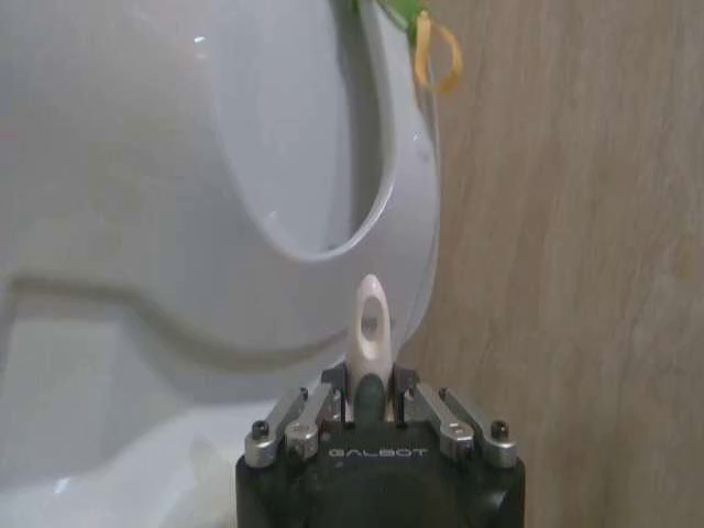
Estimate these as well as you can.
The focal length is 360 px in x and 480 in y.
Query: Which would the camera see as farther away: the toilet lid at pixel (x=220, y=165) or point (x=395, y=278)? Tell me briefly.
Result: Looks like point (x=395, y=278).
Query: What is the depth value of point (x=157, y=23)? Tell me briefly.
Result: 18.9 centimeters, roughly.
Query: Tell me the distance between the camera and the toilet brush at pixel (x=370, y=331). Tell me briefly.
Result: Around 20.5 centimeters.
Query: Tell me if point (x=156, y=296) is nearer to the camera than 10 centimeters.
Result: No
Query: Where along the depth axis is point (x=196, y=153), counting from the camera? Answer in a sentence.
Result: It's about 20.8 centimeters away.
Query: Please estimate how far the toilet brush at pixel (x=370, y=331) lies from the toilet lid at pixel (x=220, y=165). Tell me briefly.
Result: Estimated: 11.8 centimeters.
